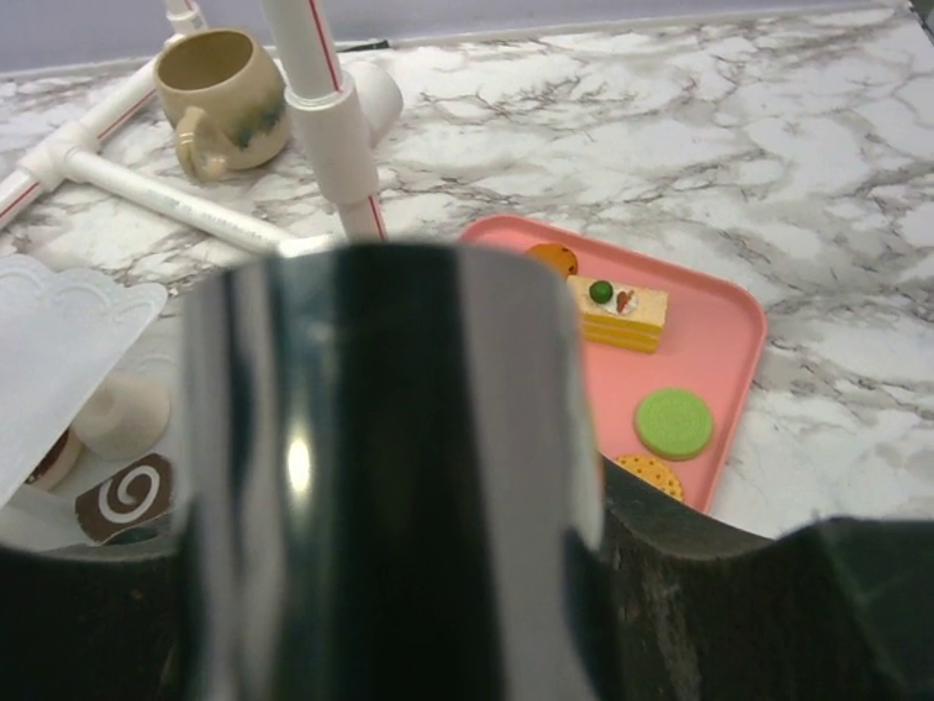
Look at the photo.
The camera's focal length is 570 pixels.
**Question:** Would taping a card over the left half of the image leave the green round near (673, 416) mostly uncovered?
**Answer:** Yes

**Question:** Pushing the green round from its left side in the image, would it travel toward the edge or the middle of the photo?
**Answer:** The edge

